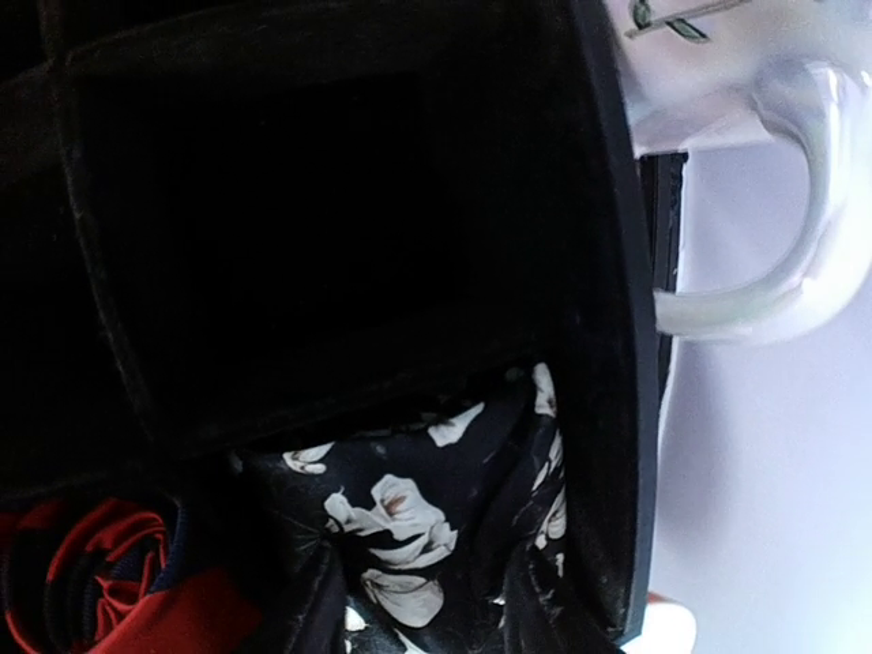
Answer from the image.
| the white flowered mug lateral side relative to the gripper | Right. |
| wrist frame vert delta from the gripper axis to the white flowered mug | Up by 10.0 centimetres. |
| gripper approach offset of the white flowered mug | 0.7 centimetres. |
